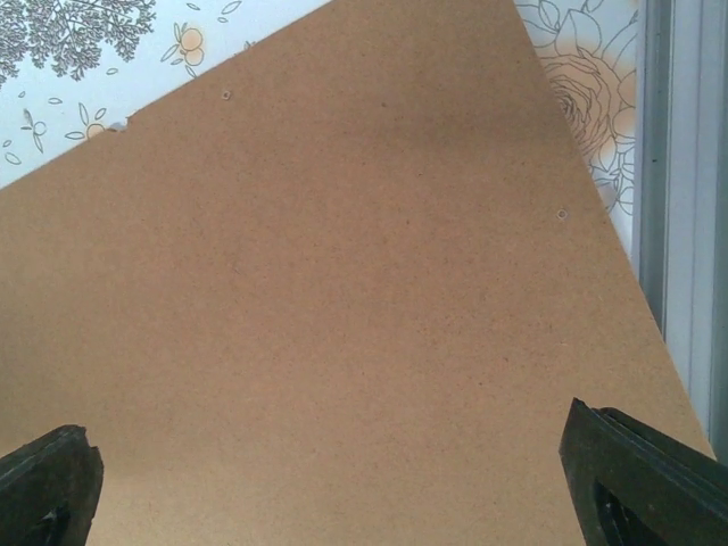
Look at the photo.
- the surface at column 404, row 489 distance from viewpoint: 19.7 centimeters.
- estimated 3D distance, the surface at column 646, row 237 to the surface at column 29, row 418: 28.8 centimeters.
- the surface at column 29, row 418 distance from viewpoint: 22.4 centimeters.
- viewer distance to the surface at column 646, row 237: 19.9 centimeters.
